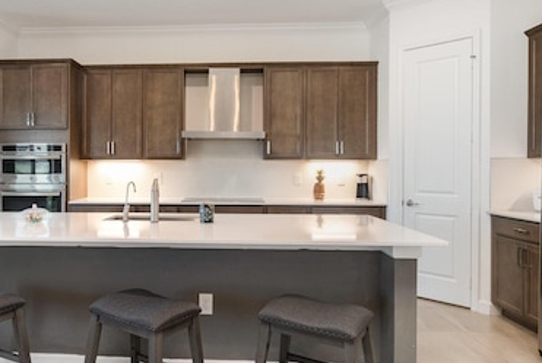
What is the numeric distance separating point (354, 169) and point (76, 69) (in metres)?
3.33

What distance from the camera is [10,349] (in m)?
2.35

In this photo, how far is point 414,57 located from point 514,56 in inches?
31.4

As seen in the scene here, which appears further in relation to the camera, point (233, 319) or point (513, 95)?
point (513, 95)

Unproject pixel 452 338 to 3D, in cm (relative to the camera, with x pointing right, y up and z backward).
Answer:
(129, -115, -338)

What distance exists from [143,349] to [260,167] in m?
2.89

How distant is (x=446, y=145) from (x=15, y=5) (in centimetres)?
441

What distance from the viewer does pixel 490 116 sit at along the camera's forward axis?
13.1ft

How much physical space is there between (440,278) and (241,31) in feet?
10.9

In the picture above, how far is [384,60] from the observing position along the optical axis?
4636mm

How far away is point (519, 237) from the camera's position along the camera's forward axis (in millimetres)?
3597

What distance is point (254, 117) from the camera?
197 inches

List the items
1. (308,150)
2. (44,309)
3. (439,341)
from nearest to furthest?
(44,309) < (439,341) < (308,150)

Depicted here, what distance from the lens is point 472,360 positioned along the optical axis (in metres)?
3.01

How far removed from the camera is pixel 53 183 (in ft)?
13.5

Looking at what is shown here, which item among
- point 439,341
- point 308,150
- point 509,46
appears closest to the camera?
point 439,341

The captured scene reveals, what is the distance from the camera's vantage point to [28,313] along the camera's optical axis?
2370 millimetres

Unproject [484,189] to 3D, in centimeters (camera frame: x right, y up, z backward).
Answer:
(180, -7, -402)

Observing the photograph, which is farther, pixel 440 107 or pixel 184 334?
pixel 440 107

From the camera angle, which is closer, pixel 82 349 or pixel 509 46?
pixel 82 349

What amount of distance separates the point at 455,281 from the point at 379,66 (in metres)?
2.29

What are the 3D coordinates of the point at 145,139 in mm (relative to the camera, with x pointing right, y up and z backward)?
(-1435, 473, -4622)

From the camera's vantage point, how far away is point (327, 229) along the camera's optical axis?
8.33 ft
